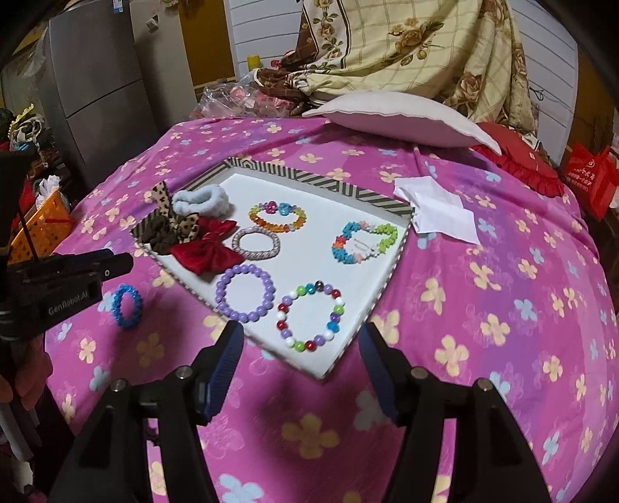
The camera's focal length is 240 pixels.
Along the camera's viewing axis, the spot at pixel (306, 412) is 6.5 inches out.
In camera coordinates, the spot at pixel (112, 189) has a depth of 19.2 inches.
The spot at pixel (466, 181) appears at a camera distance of 13.9 inches.
